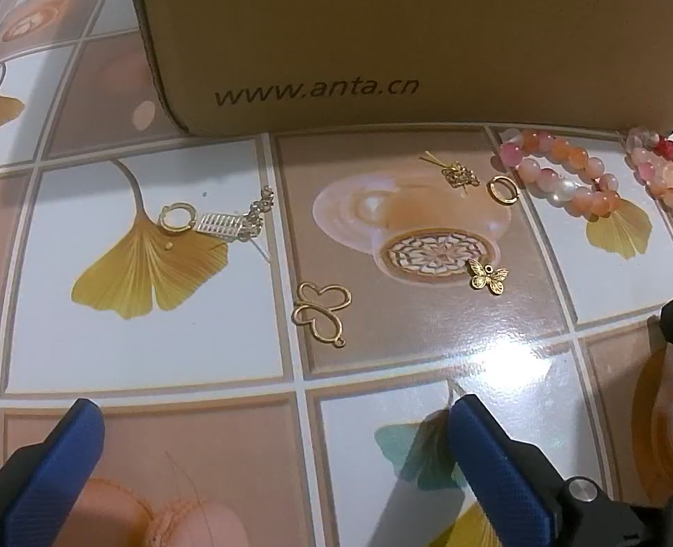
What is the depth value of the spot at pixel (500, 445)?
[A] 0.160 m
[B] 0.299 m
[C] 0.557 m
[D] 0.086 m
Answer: [D] 0.086 m
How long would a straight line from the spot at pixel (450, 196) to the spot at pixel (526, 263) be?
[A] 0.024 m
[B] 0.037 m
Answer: [B] 0.037 m
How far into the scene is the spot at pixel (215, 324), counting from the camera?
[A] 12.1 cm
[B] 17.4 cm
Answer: [A] 12.1 cm
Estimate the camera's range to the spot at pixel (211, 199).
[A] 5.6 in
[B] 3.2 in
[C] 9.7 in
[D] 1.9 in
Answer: [A] 5.6 in
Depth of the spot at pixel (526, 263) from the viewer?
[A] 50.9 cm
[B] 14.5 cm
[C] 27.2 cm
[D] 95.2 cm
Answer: [B] 14.5 cm
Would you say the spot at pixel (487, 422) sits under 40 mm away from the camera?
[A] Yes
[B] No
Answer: [B] No
